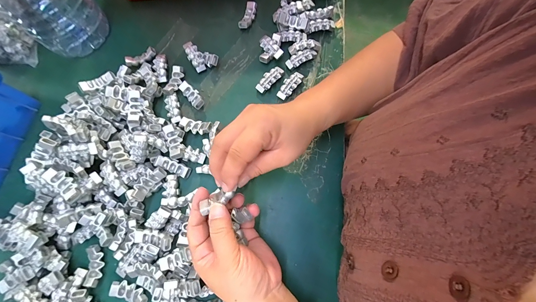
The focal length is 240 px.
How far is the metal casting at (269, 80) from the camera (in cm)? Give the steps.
Edges: (257, 90), (280, 67)
Real span ≈ 4.8 cm
Span in pixels = √((280 - 257)² + (90 - 67)²) = 33 px
Distance from the camera = focal length × real span / span in pixels = 240 × 4.8 / 33 = 34.9 cm
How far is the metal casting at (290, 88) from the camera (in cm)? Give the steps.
Edges: (299, 73), (279, 98)
Real span ≈ 4.7 cm
Span in pixels = √((299 - 279)² + (98 - 73)²) = 32 px
Distance from the camera = focal length × real span / span in pixels = 240 × 4.7 / 32 = 35.2 cm
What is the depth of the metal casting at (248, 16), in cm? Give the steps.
Edges: (254, 1), (243, 29)
Real span ≈ 4.9 cm
Span in pixels = √((254 - 243)² + (29 - 1)²) = 30 px
Distance from the camera = focal length × real span / span in pixels = 240 × 4.9 / 30 = 39.2 cm
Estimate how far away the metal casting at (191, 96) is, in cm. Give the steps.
Edges: (181, 82), (202, 107)
Real span ≈ 4.7 cm
Span in pixels = √((202 - 181)² + (107 - 82)²) = 33 px
Distance from the camera = focal length × real span / span in pixels = 240 × 4.7 / 33 = 34.2 cm
